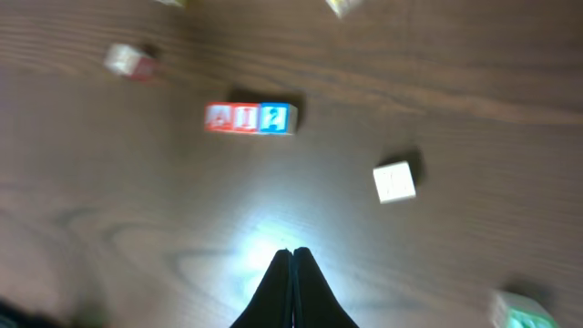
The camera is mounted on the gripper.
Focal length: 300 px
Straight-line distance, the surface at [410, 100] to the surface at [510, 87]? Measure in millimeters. 80 millimeters
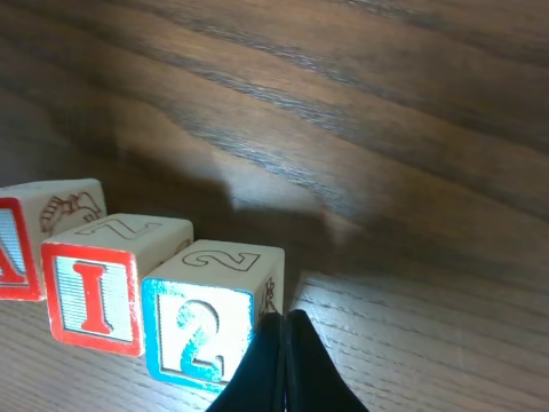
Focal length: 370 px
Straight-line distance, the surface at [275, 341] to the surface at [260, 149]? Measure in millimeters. 54 millimeters
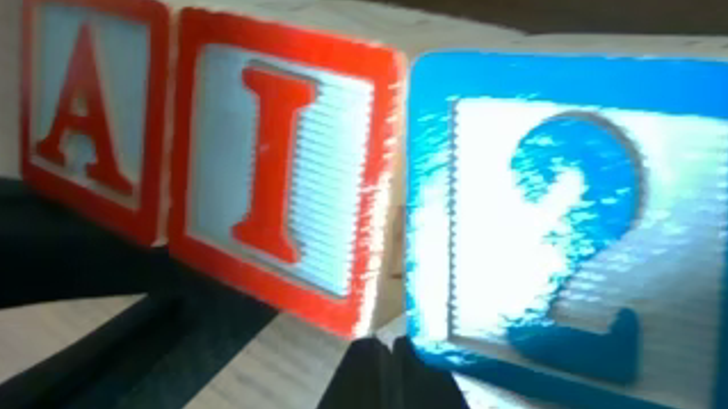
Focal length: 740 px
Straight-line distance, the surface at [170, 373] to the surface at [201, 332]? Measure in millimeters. 7 millimeters
